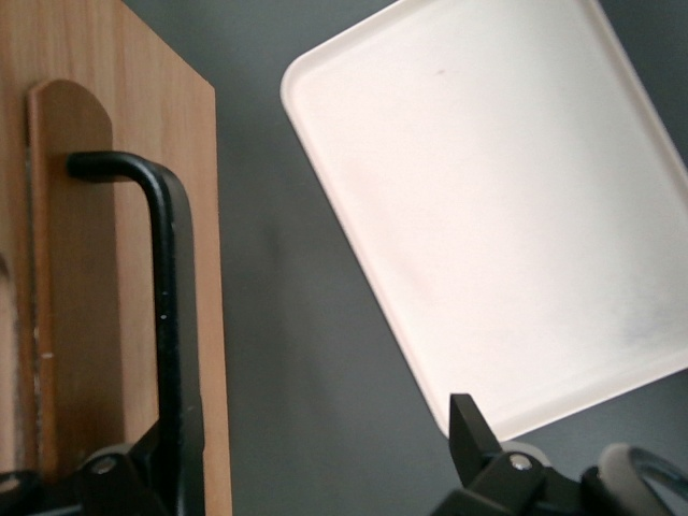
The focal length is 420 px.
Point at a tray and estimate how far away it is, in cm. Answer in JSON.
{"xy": [498, 166], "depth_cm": 35.5}
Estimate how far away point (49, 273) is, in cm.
11.2
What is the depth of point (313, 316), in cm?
37.9
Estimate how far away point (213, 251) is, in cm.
24.0
